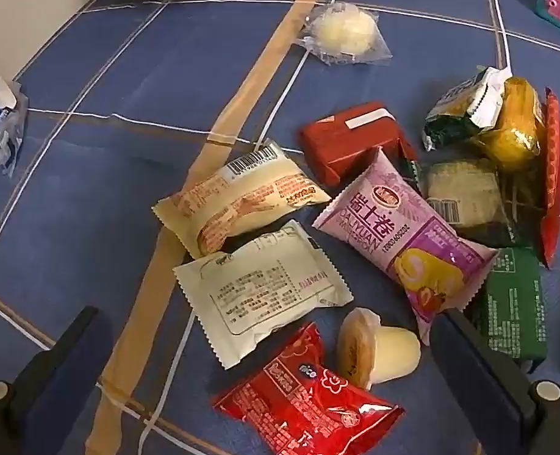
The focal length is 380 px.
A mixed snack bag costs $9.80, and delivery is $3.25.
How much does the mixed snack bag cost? The mixed snack bag costs $9.80.
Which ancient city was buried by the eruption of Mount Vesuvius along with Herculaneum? Pompeii
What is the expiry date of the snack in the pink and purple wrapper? Can't tell from the photo
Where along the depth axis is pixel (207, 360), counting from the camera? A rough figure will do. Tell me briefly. Maybe 22 centimetres.
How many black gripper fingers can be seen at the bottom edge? Two
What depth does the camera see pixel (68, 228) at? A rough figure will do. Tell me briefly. The camera is 28 centimetres from pixel (68, 228).
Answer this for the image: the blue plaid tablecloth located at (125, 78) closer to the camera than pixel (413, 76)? nope
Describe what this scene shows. Assorted small packaged items, many of them in colourful wrappers, are spread over a blue cloth with white and tan lines. Most of them lie in the middle and on the right, with a clear-wrapped pale item set apart near the top.
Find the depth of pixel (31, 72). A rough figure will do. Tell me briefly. I'd say 43 centimetres.
